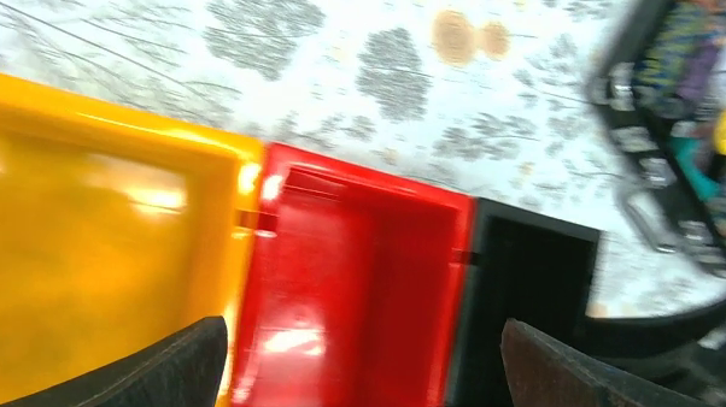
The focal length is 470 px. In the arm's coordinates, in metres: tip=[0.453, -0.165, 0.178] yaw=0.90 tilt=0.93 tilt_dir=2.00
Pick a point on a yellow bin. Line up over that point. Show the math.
Yellow bin: pixel (126, 214)
Spot straight below the gripper: (233, 287)
Error right in the picture ≈ -0.057 m
Error up in the picture ≈ 0.041 m
Picture right, in the arm's axes = (cos(yaw), sin(yaw)) = (cos(0.90), sin(0.90)) = (0.622, 0.783)
Picture up, in the arm's axes = (-sin(yaw), cos(yaw)) = (-0.783, 0.622)
Move = error right * picture right + error up * picture up = -0.057 * (0.622, 0.783) + 0.041 * (-0.783, 0.622) = (-0.068, -0.019) m
Target = tip + move = (0.453, -0.165) + (-0.068, -0.019) = (0.385, -0.184) m
Length of the move = sqrt((-0.068)^2 + (-0.019)^2) = 0.071 m
Lined up before moving (within 0.02 m)? 0.071 >= 0.02, so no
